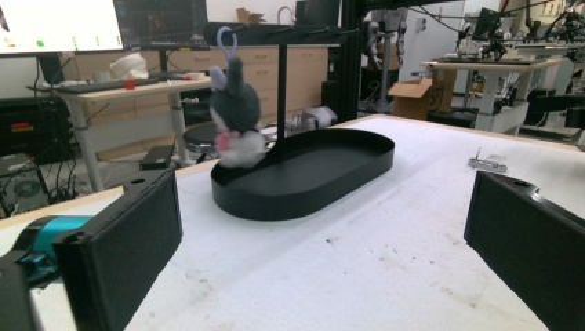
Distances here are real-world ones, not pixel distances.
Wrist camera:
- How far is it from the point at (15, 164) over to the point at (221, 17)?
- I get 1.91 metres.
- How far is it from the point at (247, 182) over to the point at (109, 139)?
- I get 1.64 metres.
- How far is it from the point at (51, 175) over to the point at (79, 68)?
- I get 0.76 metres.
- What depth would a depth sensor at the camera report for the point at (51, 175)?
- 2.02 metres.
